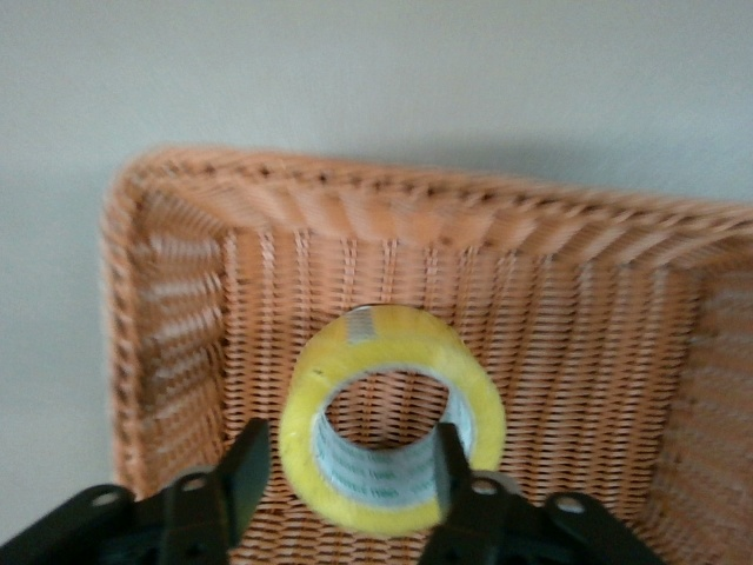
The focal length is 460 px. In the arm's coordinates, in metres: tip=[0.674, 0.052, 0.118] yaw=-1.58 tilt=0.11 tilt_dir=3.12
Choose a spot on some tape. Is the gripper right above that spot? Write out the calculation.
Tape: at (393, 366)
Where the gripper would land: (363, 352)
Offset right in the image ≈ 0.017 m
Offset up in the image ≈ 0.014 m, after correcting for the viewing angle (in raw pixels, the point is below the landing spot)
Image right, in the arm's axes = (cos(yaw), sin(yaw)) = (cos(-1.58), sin(-1.58)) = (-0.009, -1.000)
Image up, in the arm's axes = (-sin(yaw), cos(yaw)) = (1.000, -0.009)
Move = offset right · image right + offset up · image up = 0.017 · (-0.009, -1.000) + 0.014 · (1.000, -0.009) = (0.014, -0.017) m
Goal = tip + move = (0.674, 0.052) + (0.014, -0.017) = (0.688, 0.035) m
Distance to move = √(0.014² + (-0.017)²) = 0.022 m
Lined up (within 0.02 m)? 0.022 ≥ 0.02, so no
